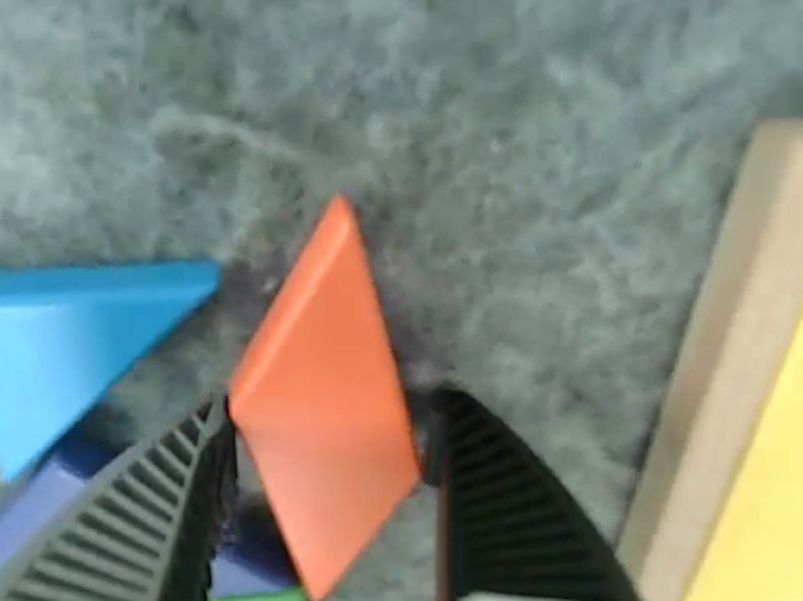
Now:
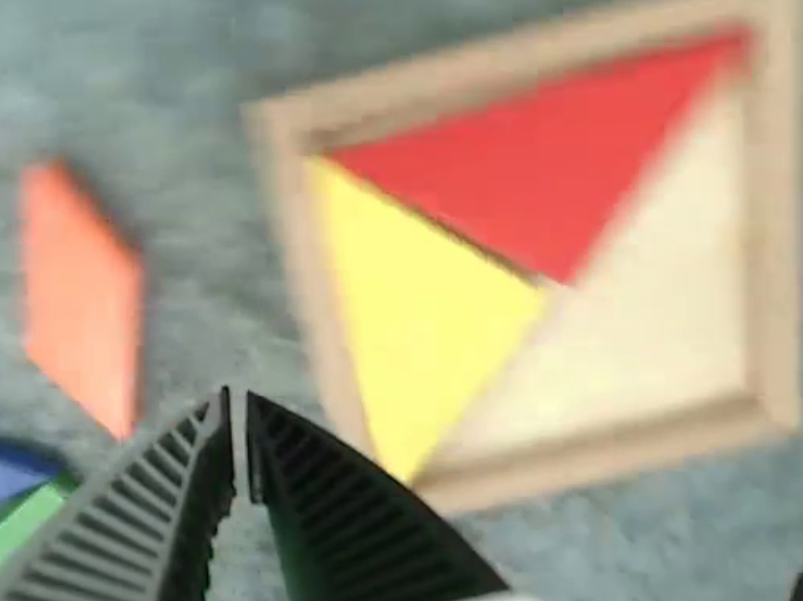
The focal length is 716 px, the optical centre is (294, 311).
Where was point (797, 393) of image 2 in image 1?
out of view
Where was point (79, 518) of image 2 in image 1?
on the gripper
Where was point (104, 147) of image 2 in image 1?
[393, 195]
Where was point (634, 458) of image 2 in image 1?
out of view
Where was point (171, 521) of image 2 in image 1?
on the gripper
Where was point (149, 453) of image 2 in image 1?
on the gripper
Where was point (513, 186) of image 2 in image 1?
out of view
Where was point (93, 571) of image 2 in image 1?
on the gripper
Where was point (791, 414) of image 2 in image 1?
out of view
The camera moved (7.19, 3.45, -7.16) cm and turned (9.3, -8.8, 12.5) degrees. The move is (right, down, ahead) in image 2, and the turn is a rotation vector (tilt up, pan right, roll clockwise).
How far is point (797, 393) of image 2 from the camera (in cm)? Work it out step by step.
Match in image 1: out of view, so can't triangulate
Estimated depth ≈ 17.8 cm
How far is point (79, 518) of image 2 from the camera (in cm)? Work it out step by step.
Match in image 1: it moves with the camera, so can't triangulate
Estimated depth ≈ 9.2 cm
